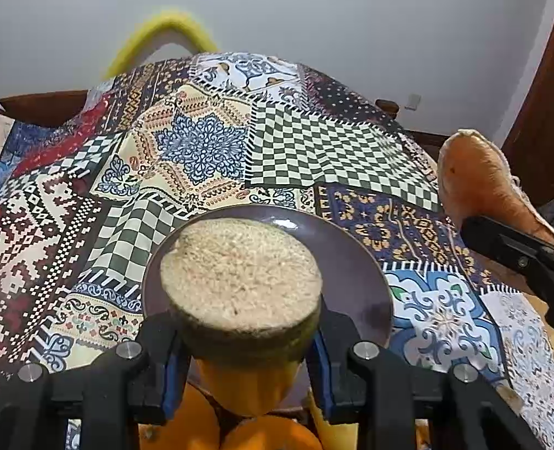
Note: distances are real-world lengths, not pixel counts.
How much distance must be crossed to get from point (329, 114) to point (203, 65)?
0.758ft

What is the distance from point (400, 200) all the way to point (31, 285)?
40.3cm

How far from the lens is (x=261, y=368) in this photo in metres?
0.085

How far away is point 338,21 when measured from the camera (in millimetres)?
1257

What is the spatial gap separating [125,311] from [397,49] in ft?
5.399

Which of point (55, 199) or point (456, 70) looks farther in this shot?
point (456, 70)

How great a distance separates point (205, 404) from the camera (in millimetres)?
166

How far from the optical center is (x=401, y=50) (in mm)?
1411

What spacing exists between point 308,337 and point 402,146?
1.769 ft

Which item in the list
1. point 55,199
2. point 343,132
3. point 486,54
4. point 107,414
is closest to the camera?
point 107,414

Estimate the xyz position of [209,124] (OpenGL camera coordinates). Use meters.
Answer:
(-0.093, 0.139, -0.444)

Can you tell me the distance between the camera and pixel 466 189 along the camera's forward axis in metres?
0.145

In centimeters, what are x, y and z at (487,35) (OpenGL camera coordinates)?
(120.4, 101.2, -138.8)

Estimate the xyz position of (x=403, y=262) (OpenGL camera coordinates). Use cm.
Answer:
(12.5, -3.8, -31.5)

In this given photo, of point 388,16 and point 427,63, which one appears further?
point 427,63

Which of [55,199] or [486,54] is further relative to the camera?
[486,54]

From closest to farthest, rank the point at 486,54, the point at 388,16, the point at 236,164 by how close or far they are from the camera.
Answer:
the point at 236,164, the point at 388,16, the point at 486,54

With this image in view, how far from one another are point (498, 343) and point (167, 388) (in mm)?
320

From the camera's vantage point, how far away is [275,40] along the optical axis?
4.196 feet

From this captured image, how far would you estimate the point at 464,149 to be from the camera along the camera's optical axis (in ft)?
0.450

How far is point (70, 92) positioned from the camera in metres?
0.675

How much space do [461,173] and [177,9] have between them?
4.369ft

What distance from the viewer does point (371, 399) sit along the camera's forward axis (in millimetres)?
66
